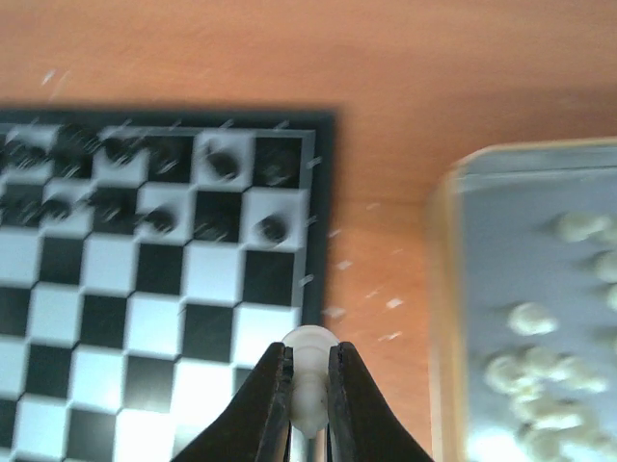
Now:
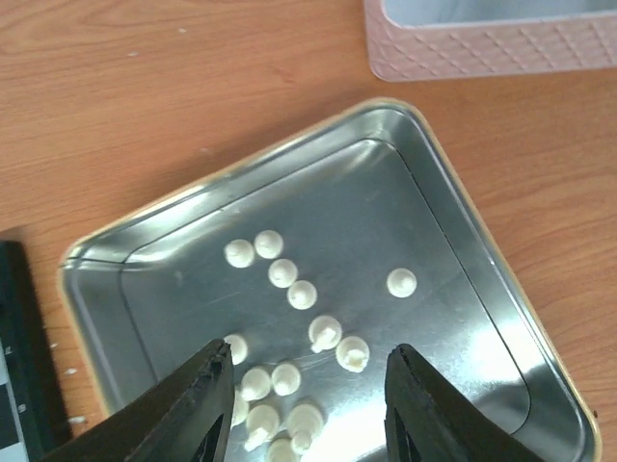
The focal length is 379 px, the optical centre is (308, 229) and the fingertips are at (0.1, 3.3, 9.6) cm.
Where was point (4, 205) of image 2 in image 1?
[331, 78]
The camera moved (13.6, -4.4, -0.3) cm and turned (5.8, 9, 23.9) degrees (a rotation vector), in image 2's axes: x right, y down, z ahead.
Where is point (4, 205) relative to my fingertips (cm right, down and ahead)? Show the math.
Same point in image 1: (331, 78)
Lens distortion: small
With the camera's turn undone = (331, 78) rotated by (-5.8, -9, -23.9) degrees = (219, 134)
Shift in x = 219 - 4 = 215 px
Pixels from centre = 219 - 308 = -89 px
Depth = (focal length * move right - pixels from centre * move ahead) / shift = (379 * 13.6 - (-89) * (-0.3)) / 215 = (5154.4 - 26.7) / 215 = 5127.7 / 215 = 23.8 cm
Right of the camera: about -19.4 cm
Down from the camera: about -1.5 cm
From the fingertips = (right, down, depth) - fingertips = (-19.4, -1.5, 23.8) - (0.1, 3.3, 9.6) = (-19.5, -4.8, 14.2) cm
Between the fingers? no
